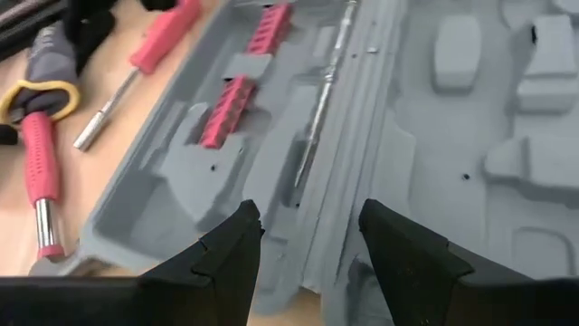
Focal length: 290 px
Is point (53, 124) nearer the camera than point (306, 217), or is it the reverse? Point (306, 217)
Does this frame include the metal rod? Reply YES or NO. YES
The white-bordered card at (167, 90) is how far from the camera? Not visible
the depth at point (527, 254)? 10.9 cm
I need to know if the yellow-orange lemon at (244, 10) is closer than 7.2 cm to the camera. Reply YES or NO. Not found
